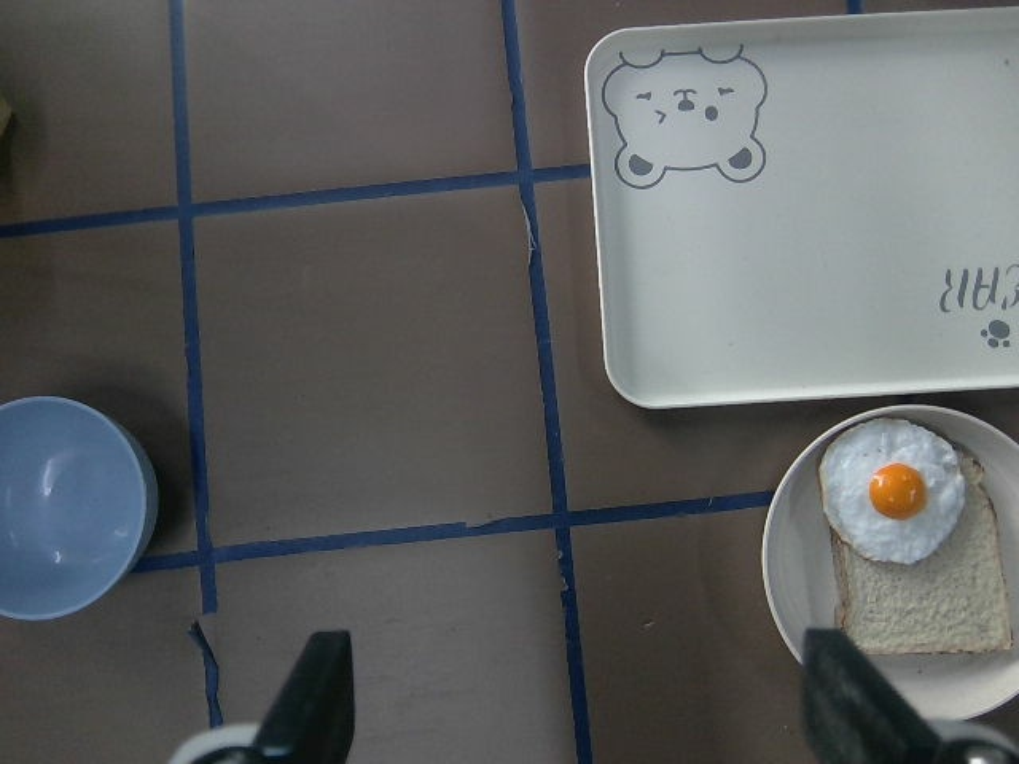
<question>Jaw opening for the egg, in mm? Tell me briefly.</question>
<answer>Approximately 90mm.</answer>
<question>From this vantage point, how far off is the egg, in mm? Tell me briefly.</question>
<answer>Somewhere near 458mm.</answer>
